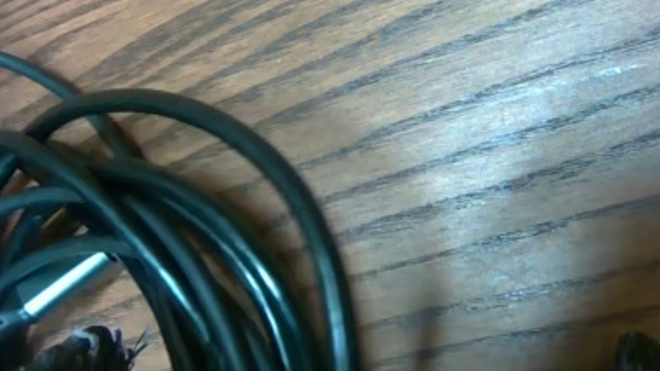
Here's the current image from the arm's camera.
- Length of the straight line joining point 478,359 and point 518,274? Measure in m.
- 0.018 m
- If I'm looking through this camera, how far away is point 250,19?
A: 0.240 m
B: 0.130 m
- B
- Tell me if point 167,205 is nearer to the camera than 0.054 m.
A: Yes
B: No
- B
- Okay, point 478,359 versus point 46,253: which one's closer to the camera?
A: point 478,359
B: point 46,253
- A
